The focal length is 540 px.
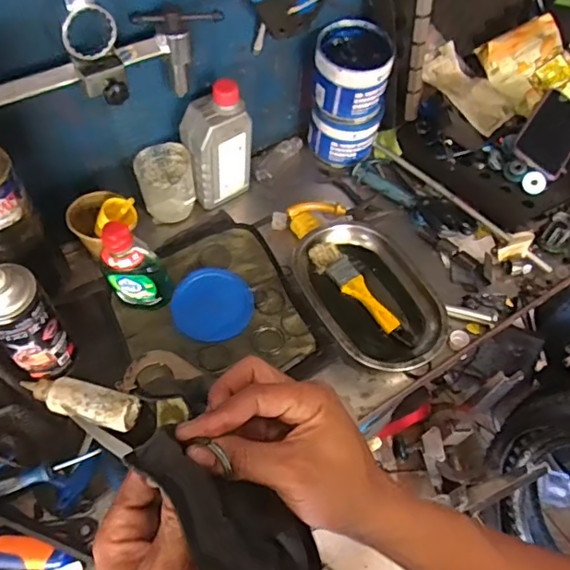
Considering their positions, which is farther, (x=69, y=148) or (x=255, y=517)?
(x=69, y=148)

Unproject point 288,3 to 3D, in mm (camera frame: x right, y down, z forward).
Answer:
(4, -317, 608)

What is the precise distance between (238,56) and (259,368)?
1.520 feet

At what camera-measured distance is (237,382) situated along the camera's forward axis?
35.4cm

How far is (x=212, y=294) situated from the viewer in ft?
2.233

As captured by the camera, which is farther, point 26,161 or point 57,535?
point 26,161

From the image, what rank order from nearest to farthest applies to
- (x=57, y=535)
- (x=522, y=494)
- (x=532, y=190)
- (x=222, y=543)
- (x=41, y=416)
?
(x=222, y=543) → (x=57, y=535) → (x=41, y=416) → (x=532, y=190) → (x=522, y=494)

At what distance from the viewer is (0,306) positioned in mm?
514

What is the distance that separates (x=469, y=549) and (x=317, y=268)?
1.360ft

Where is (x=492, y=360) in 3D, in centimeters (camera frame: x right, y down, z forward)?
(47.9, 17.3, 124.3)

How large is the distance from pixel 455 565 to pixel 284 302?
1.320 feet

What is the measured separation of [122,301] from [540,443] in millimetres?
943

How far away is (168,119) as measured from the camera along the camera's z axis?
680 millimetres

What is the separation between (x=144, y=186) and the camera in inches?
28.10

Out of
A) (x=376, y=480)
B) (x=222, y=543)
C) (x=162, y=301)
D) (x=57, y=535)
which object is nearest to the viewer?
(x=222, y=543)

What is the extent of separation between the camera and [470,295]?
0.708 meters

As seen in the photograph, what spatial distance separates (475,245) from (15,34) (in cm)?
61.3

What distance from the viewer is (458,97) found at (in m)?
0.786

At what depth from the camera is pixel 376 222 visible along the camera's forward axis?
769 mm

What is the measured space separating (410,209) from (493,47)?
0.300 m

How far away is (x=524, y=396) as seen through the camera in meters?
1.334

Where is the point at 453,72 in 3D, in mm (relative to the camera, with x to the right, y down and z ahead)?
(259, -327, 830)

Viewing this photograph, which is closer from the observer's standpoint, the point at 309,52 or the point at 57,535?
the point at 57,535
